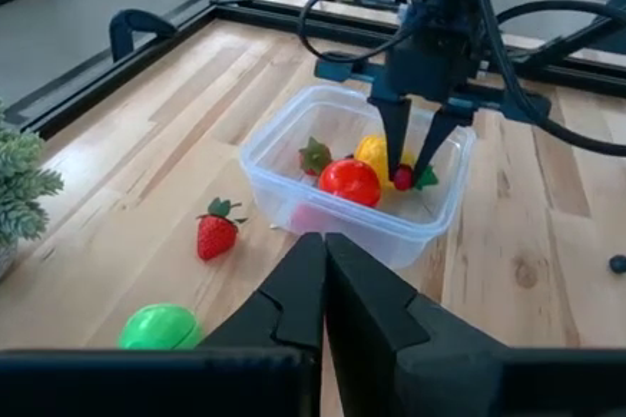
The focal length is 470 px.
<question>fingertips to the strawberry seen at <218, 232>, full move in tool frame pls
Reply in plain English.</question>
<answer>In the end effector's own frame, reaching the strawberry seen at <218, 232> takes a move of 2.6 inches to the left, 4.4 inches down and 9.1 inches forward.</answer>
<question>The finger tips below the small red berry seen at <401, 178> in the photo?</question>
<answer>Yes.</answer>
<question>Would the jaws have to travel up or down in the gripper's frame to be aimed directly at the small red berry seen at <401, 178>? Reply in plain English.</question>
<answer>In the gripper frame, the vertical direction toward the small red berry seen at <401, 178> is down.</answer>
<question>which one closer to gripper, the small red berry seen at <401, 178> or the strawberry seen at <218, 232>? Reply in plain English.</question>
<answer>Considering the small red berry seen at <401, 178> and the strawberry seen at <218, 232>, the one nearest the gripper tips turns out to be the strawberry.</answer>
